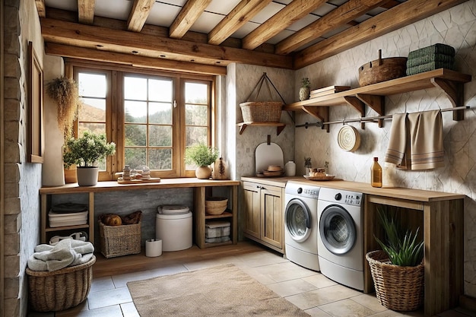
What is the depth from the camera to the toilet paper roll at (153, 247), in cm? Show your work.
Edges: (153, 238), (153, 257)
Physical span across the line of sight ~ 20.5 cm
Span in pixels = 257 - 238 = 19 px
Focal length ~ 340 px
Depth = focal length * physical span / span in pixels = 340 * 20.5 / 19 = 366.8 cm
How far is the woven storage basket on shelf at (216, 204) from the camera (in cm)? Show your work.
Edges: (205, 205), (227, 205)
Physical span across the line of sight ~ 27.5 cm
Span in pixels = 227 - 205 = 22 px
Depth = focal length * physical span / span in pixels = 340 * 27.5 / 22 = 425.0 cm
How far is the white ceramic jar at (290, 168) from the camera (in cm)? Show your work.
Edges: (290, 160), (290, 176)
Physical span across the line of sight ~ 20.7 cm
Span in pixels = 176 - 160 = 16 px
Depth = focal length * physical span / span in pixels = 340 * 20.7 / 16 = 439.9 cm
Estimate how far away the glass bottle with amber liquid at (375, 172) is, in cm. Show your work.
Edges: (376, 156), (376, 187)
Physical span across the line of sight ~ 27.3 cm
Span in pixels = 187 - 156 = 31 px
Depth = focal length * physical span / span in pixels = 340 * 27.3 / 31 = 299.4 cm
